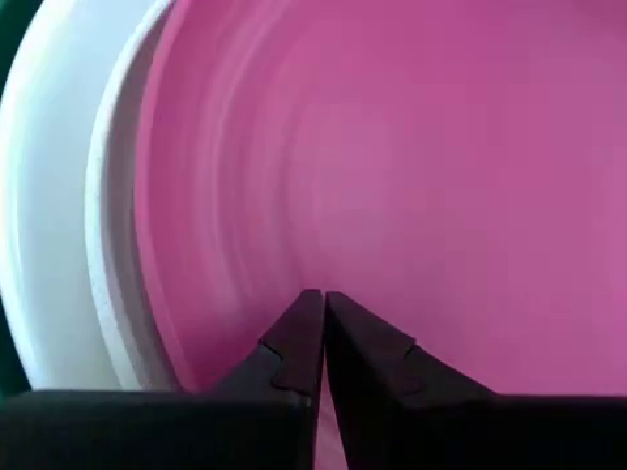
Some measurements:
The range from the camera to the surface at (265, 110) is 12.3 centimeters.
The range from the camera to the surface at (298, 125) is 12.5 centimeters.
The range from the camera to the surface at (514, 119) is 14.0 centimeters.
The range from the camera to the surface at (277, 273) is 11.4 centimeters.
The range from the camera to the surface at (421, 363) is 6.8 centimeters.
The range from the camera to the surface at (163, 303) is 9.8 centimeters.
